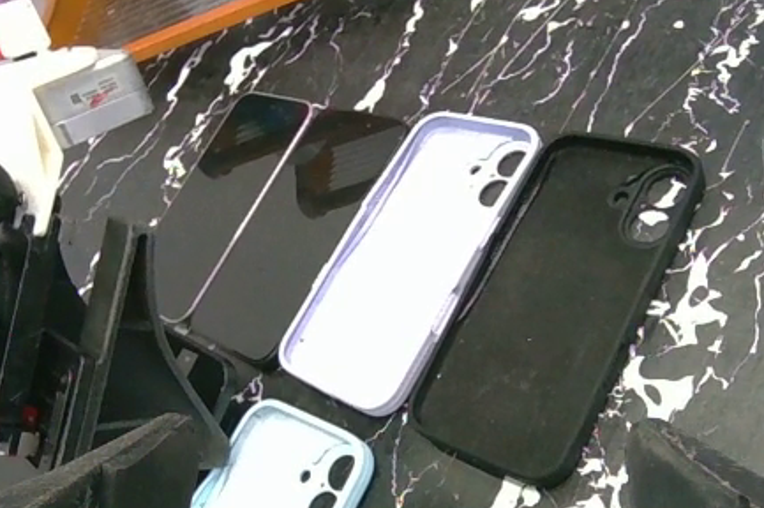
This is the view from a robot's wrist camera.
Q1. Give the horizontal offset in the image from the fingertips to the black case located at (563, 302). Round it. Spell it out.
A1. Right six centimetres.

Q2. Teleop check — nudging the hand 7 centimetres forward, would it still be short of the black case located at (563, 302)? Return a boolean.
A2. True

